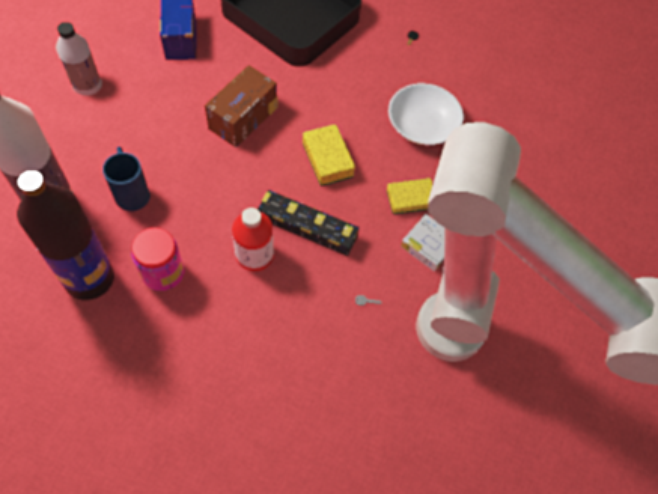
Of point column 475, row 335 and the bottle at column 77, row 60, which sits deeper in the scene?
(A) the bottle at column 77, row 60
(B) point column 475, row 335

(A) the bottle at column 77, row 60

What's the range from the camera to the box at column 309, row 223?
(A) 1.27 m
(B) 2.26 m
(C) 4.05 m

(A) 1.27 m

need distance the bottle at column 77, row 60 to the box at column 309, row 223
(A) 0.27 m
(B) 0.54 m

(B) 0.54 m

